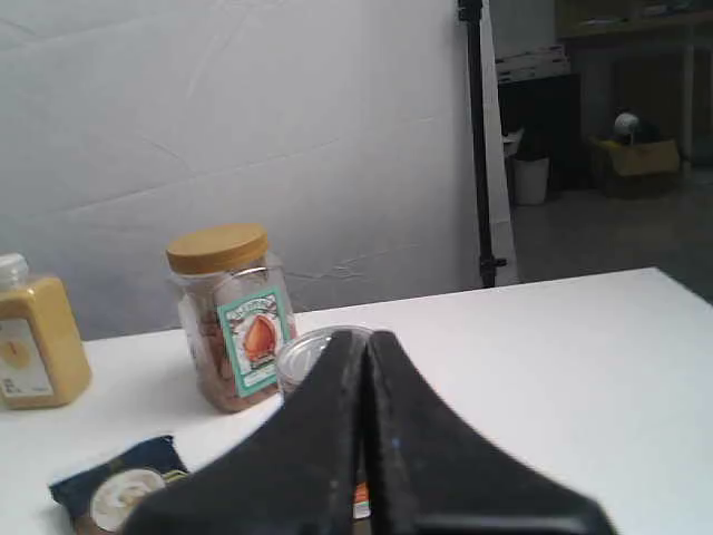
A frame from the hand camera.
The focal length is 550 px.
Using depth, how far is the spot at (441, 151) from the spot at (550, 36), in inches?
Roughly 136.9 inches.

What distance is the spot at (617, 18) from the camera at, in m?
Roughly 3.824 metres.

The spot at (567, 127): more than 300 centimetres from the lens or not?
Yes.

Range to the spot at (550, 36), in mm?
Roughly 3935 millimetres.

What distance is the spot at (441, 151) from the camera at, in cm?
Roughly 96.7 centimetres.

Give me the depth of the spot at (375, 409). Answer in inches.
Roughly 3.4 inches.

